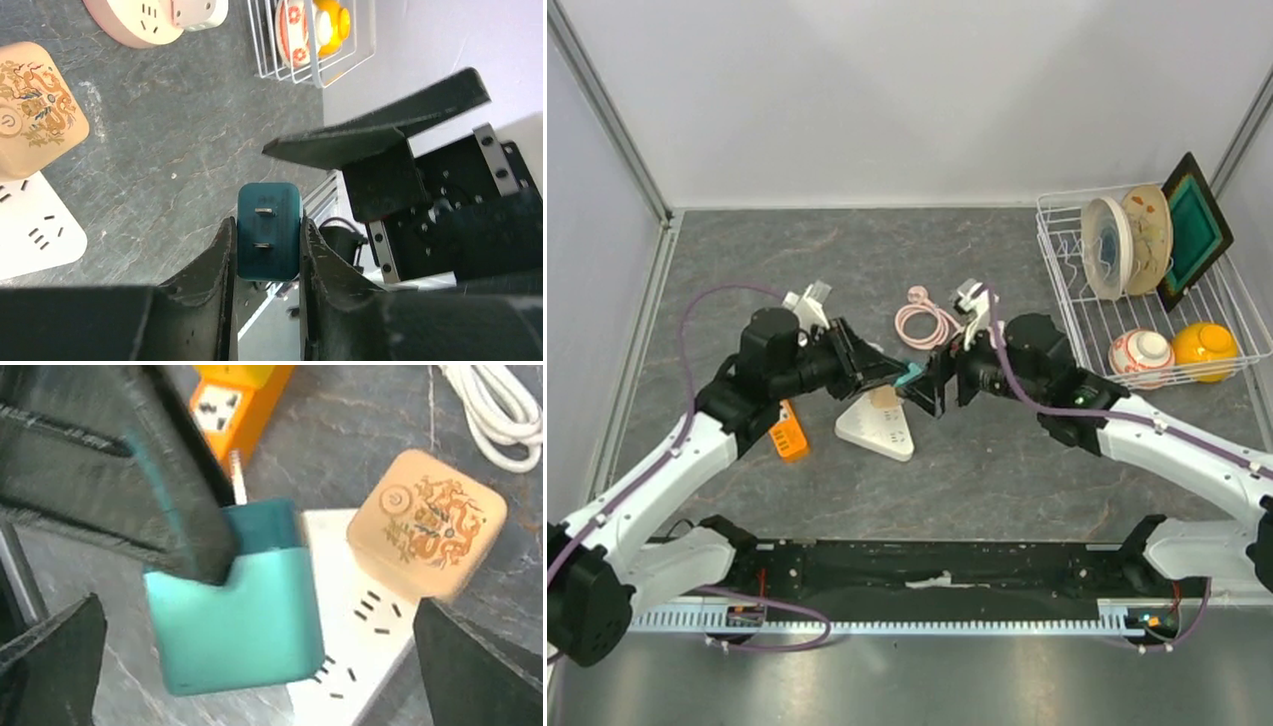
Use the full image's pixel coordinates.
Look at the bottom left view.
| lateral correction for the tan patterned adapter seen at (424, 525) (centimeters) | right: 7.3 |
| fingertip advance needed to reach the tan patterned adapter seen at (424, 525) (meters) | 0.093 |
